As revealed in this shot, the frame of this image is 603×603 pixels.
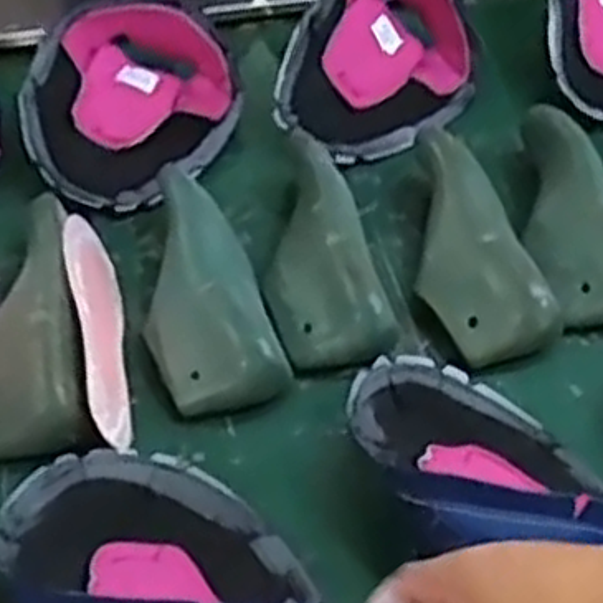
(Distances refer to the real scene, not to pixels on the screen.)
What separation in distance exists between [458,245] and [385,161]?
17.9 cm

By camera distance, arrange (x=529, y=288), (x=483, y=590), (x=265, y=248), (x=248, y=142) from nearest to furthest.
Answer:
1. (x=483, y=590)
2. (x=529, y=288)
3. (x=265, y=248)
4. (x=248, y=142)

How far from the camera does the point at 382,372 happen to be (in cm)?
75.6

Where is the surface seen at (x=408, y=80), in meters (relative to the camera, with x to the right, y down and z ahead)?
(0.105, -0.211, 1.068)

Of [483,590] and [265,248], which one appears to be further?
[265,248]

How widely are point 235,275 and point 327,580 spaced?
0.254 m

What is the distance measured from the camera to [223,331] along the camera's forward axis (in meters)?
0.803

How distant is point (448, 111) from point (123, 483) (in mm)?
509

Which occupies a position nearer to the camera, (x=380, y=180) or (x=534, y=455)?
(x=534, y=455)

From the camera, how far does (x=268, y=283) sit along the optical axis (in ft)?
2.783

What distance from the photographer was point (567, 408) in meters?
0.773

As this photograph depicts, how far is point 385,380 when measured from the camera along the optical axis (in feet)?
2.471

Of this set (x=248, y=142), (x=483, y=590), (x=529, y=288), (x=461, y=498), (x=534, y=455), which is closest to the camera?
(x=483, y=590)

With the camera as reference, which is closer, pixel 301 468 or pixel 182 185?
pixel 301 468

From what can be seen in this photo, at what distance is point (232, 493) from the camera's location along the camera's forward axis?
0.727m

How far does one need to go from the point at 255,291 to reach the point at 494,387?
19.3 cm

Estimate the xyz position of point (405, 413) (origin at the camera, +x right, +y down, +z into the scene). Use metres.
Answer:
(0.072, 0.077, 0.744)

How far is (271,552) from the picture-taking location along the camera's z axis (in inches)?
27.10

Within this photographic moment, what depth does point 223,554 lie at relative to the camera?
0.689m

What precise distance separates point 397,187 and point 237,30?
0.972 ft

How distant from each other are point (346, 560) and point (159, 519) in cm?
12.5

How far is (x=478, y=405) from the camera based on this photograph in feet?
2.522

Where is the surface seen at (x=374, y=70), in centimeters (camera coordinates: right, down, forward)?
(7.0, -21.4, 104.4)
